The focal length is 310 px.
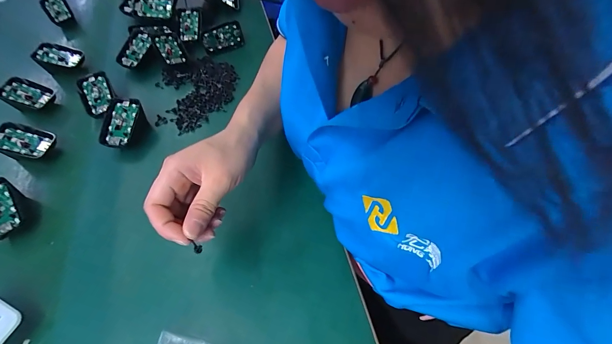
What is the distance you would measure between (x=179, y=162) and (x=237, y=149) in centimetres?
5.0

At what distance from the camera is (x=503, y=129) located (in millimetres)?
134

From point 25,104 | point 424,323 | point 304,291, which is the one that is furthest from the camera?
point 25,104

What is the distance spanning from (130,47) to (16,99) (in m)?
0.179

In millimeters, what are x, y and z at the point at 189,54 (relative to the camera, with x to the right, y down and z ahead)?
(-194, -197, 524)

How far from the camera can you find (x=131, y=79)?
0.503 metres

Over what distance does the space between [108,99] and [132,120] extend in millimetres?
69

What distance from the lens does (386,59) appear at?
0.597ft

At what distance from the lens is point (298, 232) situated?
0.357 meters

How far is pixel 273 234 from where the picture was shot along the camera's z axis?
359 mm

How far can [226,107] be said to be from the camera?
0.469 meters

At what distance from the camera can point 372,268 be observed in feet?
1.054

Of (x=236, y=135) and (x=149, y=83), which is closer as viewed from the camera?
(x=236, y=135)

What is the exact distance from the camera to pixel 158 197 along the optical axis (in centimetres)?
25.4

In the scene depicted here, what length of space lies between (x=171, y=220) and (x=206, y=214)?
0.028 m

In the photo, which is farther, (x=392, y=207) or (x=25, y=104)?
(x=25, y=104)

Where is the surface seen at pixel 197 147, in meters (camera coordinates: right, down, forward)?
(-0.095, -0.022, 0.275)

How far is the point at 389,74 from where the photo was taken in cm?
18.6

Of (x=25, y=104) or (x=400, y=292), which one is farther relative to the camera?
(x=25, y=104)

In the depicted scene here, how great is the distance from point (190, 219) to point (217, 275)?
0.368ft

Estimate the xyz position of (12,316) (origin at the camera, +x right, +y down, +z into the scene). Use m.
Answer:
(-0.275, 0.135, 0.294)

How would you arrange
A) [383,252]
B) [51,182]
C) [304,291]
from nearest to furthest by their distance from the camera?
[383,252] < [304,291] < [51,182]

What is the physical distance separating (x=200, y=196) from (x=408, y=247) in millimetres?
170
